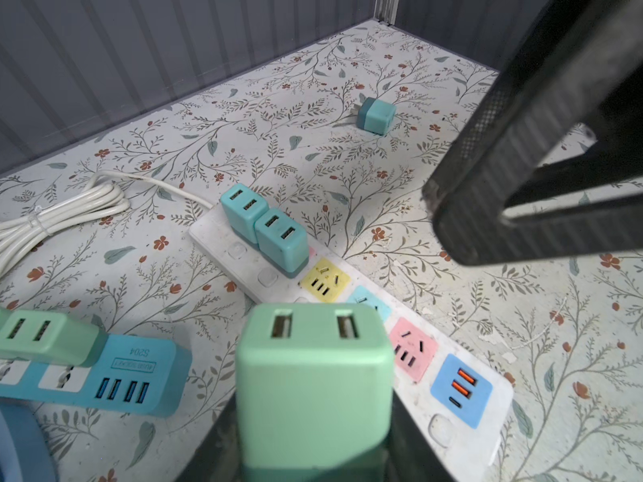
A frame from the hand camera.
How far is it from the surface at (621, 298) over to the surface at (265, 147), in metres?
The straight-line distance between the surface at (621, 298) and the surface at (265, 147) is 0.424 m.
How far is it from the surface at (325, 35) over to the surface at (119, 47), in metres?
The straight-line distance between the surface at (325, 35) and the surface at (119, 47) is 0.417 m.
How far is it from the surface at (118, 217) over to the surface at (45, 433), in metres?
The straight-line distance between the surface at (118, 217) and the surface at (45, 433) is 0.204 m.
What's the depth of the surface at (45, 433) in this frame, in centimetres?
The distance from the camera to the surface at (45, 433) is 20.3 cm.
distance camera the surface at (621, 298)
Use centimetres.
The depth of the surface at (621, 298) is 27.0 cm.
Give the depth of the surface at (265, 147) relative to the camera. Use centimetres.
The surface at (265, 147) is at a depth of 38.5 cm.
